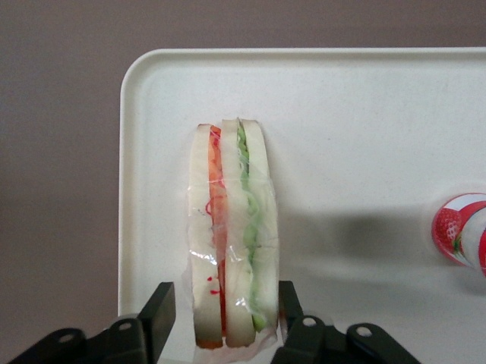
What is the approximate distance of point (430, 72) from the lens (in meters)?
0.196

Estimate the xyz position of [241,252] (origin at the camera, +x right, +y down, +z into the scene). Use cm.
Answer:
(-0.2, 3.0, 13.3)

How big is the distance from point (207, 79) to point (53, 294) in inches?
9.08

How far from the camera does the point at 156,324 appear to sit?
122mm

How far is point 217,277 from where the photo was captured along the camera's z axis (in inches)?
5.14

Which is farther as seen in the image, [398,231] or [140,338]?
[398,231]

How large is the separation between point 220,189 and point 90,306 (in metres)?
0.198

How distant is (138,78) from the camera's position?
0.225 metres

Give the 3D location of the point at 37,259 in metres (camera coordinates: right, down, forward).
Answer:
(-0.185, 0.065, 0.261)

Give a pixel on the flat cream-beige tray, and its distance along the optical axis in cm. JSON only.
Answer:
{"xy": [363, 136], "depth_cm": 20.6}

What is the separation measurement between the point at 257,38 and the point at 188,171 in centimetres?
11.2

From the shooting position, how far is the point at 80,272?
255mm

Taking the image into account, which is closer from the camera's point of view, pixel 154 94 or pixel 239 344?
pixel 239 344

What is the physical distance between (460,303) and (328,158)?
5.32 inches

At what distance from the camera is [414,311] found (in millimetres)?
207

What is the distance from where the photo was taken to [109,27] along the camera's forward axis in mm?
234

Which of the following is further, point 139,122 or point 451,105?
point 139,122

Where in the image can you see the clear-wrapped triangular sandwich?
(232, 234)

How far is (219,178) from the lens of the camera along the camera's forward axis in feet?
0.475
